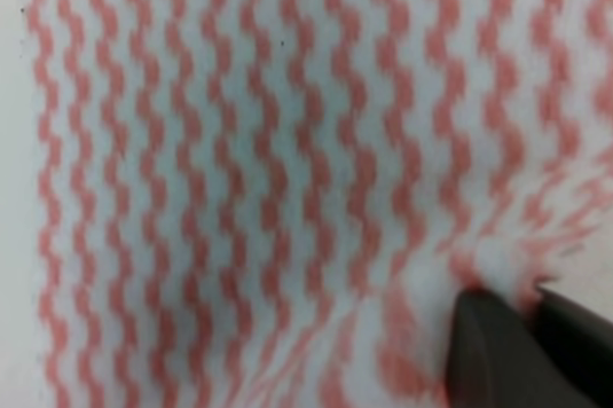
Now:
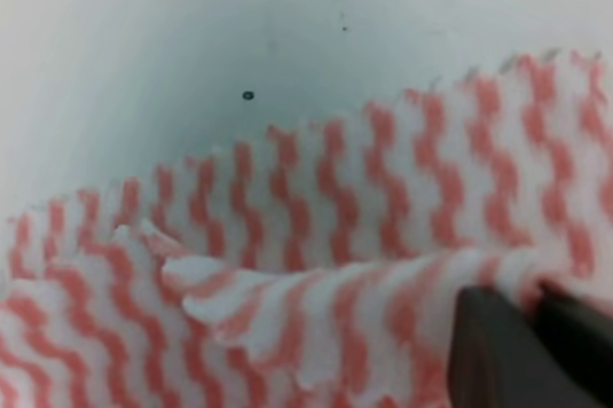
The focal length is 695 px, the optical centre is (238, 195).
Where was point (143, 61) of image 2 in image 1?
out of view
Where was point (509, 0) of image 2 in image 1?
out of view
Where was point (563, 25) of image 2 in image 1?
out of view
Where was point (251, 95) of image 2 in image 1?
out of view
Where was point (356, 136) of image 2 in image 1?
out of view
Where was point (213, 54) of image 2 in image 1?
out of view
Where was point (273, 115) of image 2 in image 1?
out of view
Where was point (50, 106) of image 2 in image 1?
out of view
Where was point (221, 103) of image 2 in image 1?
out of view
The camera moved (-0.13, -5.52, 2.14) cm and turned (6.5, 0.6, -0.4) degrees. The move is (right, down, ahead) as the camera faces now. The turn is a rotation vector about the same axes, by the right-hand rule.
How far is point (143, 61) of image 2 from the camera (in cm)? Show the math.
In image 1: out of view, so can't triangulate
Depth by eye: about 24.2 cm
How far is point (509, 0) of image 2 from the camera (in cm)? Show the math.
In image 1: out of view, so can't triangulate
Depth by eye: about 19.8 cm
